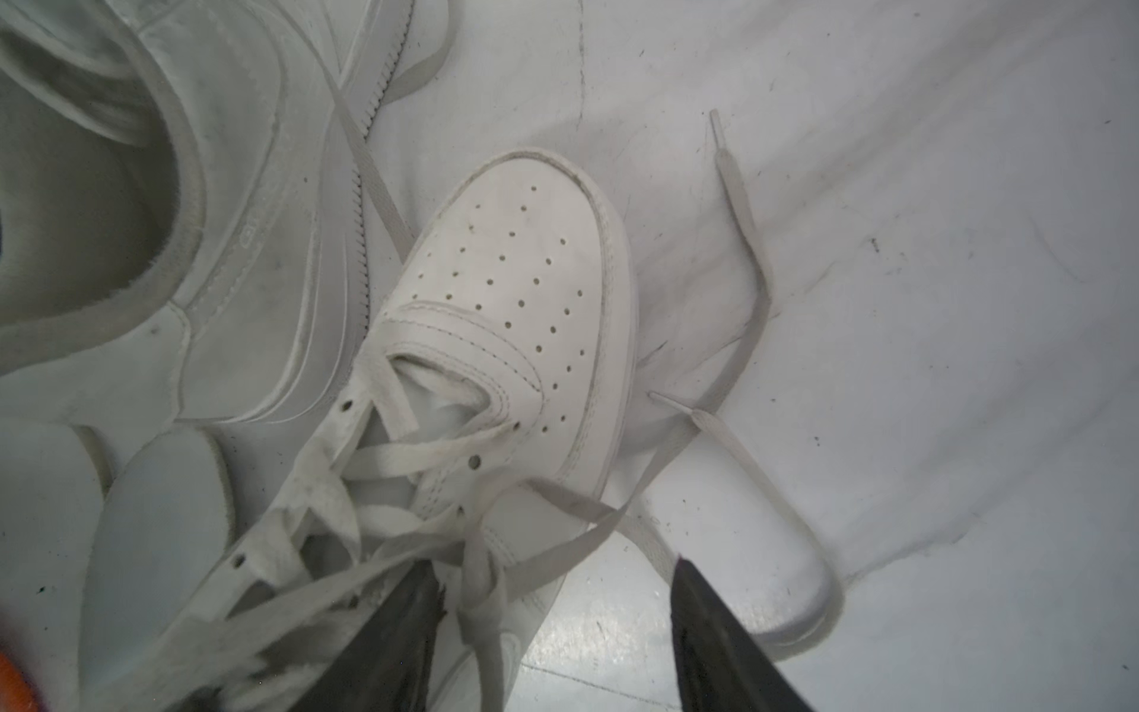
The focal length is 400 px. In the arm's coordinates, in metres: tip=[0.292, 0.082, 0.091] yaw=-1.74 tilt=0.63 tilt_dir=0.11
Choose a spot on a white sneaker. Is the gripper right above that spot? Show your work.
White sneaker: pixel (184, 268)
Where the gripper would land: (591, 510)
Offset right in the picture ≈ -0.114 m
Offset up in the picture ≈ 0.077 m
Picture right, in the arm's axes = (cos(yaw), sin(yaw)) = (cos(-1.74), sin(-1.74)) = (-0.168, -0.986)
Picture up, in the arm's axes = (-sin(yaw), cos(yaw)) = (0.986, -0.168)
Move = offset right × picture right + offset up × picture up = -0.114 × (-0.168, -0.986) + 0.077 × (0.986, -0.168) = (0.095, 0.099) m
Goal = tip + move = (0.292, 0.082) + (0.095, 0.099) = (0.387, 0.181) m
Length of the move = √(0.095² + 0.099²) = 0.137 m
Lined up (within 0.02 m)? 0.137 ≥ 0.02, so no
